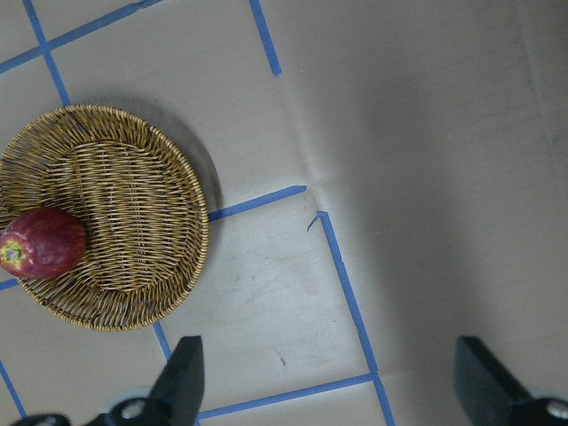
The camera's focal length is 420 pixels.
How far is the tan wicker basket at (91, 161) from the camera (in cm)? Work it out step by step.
Physical span: about 25.0 cm
Edge pixels: (104, 106), (104, 329)
Span in pixels = 329 - 106 = 223 px
Depth = focal length * physical span / span in pixels = 420 * 25.0 / 223 = 47.1 cm
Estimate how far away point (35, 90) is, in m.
0.465
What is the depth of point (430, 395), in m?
0.487
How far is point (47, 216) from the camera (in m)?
0.438
